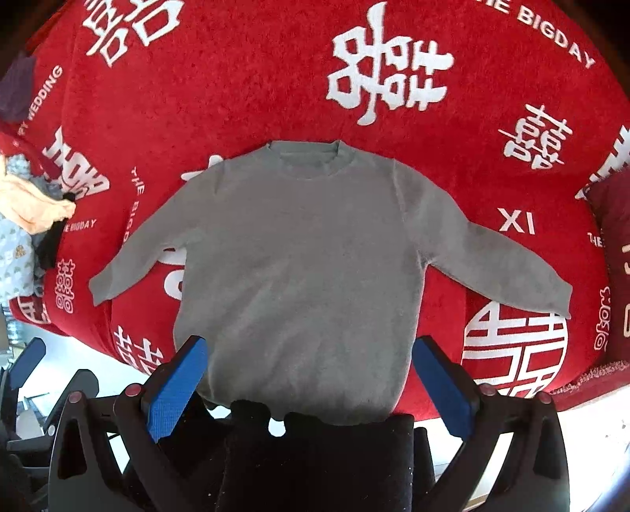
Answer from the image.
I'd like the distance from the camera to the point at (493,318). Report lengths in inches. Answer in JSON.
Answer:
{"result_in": 13.4}
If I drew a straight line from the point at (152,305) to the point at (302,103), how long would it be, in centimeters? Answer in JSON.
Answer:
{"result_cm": 47.0}
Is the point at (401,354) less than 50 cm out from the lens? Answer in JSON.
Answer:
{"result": true}
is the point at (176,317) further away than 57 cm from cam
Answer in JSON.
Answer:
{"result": false}
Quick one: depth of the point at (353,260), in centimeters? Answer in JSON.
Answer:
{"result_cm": 37.2}
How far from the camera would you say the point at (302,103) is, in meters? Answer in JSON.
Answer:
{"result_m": 0.321}
